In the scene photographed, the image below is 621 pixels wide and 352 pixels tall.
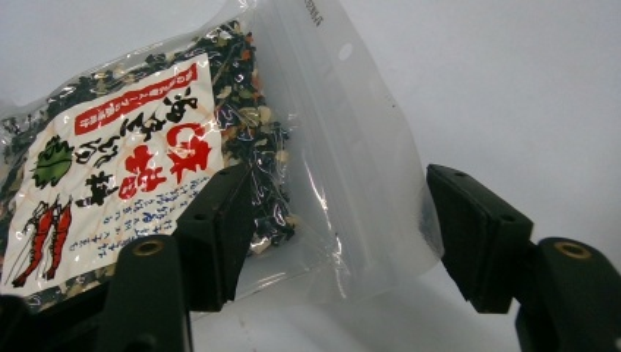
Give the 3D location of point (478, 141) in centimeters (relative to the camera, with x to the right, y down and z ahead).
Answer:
(8.7, -1.8, 16.5)

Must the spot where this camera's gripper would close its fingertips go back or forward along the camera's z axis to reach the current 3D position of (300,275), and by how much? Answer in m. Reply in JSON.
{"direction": "forward", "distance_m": 0.035}

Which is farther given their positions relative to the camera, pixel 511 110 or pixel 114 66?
pixel 114 66

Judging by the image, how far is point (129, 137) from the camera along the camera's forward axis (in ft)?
0.551

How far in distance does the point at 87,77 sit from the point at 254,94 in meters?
0.114

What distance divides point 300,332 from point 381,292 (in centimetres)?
3.9

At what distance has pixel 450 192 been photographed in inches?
3.40

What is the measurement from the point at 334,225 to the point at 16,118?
0.216 meters

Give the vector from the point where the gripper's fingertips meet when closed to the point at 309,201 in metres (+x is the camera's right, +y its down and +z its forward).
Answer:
(-0.009, 0.006, 0.046)

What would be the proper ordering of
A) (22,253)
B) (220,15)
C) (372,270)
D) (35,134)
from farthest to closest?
(220,15), (35,134), (22,253), (372,270)

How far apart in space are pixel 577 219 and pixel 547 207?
1.3 centimetres

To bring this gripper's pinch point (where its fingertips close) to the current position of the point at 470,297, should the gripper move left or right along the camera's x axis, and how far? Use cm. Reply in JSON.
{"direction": "right", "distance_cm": 3.1}

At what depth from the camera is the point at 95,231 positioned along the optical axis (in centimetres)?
15.3

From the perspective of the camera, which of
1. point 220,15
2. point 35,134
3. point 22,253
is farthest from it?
point 220,15

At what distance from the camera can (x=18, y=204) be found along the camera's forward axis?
6.66 inches

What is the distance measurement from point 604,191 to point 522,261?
119 millimetres

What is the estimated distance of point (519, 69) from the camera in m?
0.179

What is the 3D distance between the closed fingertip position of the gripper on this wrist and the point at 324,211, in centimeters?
4.3

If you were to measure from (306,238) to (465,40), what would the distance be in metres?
0.153

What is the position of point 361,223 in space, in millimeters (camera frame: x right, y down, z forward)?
(23, 21, 142)

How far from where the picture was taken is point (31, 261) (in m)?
0.154

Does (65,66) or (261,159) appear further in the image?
(65,66)

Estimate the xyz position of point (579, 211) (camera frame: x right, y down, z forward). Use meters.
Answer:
(0.124, 0.017, 0.146)

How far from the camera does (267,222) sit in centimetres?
14.3

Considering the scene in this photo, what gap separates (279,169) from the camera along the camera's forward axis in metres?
0.161

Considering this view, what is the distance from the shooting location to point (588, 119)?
0.163m

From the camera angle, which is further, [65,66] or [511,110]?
[65,66]
